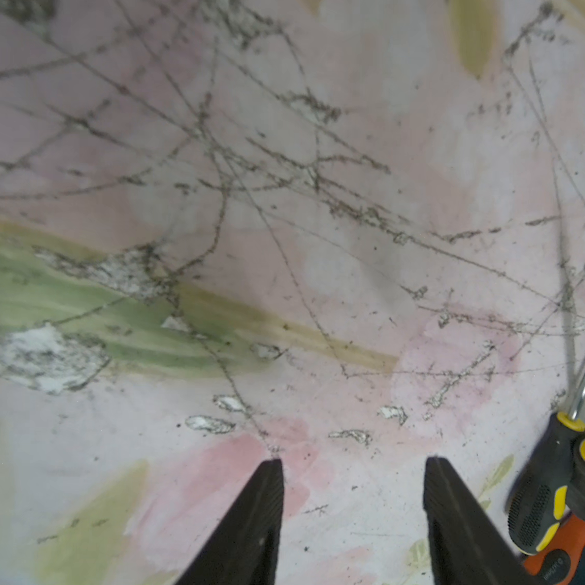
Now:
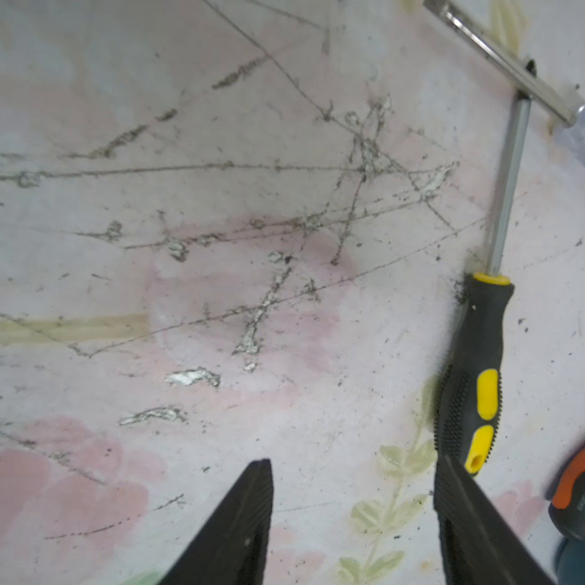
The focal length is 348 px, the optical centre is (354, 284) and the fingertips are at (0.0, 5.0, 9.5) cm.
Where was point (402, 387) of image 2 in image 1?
[492, 457]
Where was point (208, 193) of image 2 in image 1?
[481, 287]
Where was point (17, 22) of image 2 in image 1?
[464, 138]
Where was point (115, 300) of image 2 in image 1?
[389, 341]
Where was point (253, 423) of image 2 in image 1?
[402, 459]
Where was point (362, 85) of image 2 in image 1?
out of view
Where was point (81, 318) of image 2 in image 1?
[362, 346]
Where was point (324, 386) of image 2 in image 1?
[455, 443]
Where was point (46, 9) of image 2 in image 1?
[482, 138]
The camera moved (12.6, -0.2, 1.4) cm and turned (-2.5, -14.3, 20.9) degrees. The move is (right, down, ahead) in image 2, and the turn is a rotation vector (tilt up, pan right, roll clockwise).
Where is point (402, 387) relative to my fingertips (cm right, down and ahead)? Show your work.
In image 1: (492, 457)
Lens distortion: small
With the camera's turn undone = (492, 457) rotated by (2.5, 14.3, -20.9) degrees = (663, 380)
Parallax in x = 663 - 402 = 261 px
Pixels from centre = 663 - 354 = 309 px
Depth = (focal length × move right - pixels from centre × move ahead) / parallax = (348 × 12.6 - 309 × 1.4) / 261 = (4384.8 - 432.6) / 261 = 3952.2 / 261 = 15.1 cm
Right of the camera ≈ 2.1 cm
Down from the camera ≈ 4.2 cm
From the fingertips = (right, down, depth) - fingertips = (2.1, 4.2, 15.1) - (0.0, 5.0, 9.5) = (2.1, -0.8, 5.6) cm
Between the fingers? no
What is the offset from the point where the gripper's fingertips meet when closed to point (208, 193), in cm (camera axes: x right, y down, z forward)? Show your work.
In image 1: (481, 287)
Lens distortion: small
With the camera's turn undone = (481, 287) rotated by (2.5, 14.3, -20.9) degrees = (579, 202)
Parallax in x = 579 - 208 = 371 px
Pixels from centre = 579 - 354 = 225 px
Depth = (focal length × move right - pixels from centre × move ahead) / parallax = (348 × 12.6 - 225 × 1.4) / 371 = (4384.8 - 315) / 371 = 4069.8 / 371 = 11.0 cm
Right of the camera ≈ -4.6 cm
Down from the camera ≈ -2.7 cm
From the fingertips = (right, down, depth) - fingertips = (-4.6, -2.7, 11.0) - (0.0, 5.0, 9.5) = (-4.6, -7.7, 1.5) cm
Between the fingers? no
